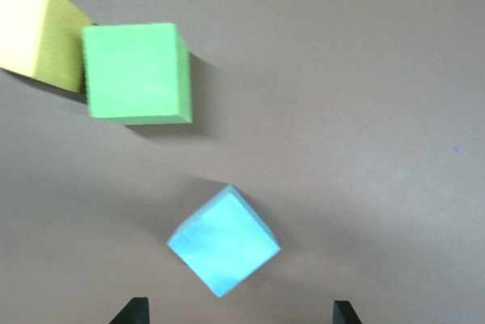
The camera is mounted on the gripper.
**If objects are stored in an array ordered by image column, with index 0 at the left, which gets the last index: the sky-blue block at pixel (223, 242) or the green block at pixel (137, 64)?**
the sky-blue block

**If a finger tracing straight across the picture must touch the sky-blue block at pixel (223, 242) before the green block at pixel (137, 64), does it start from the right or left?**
right

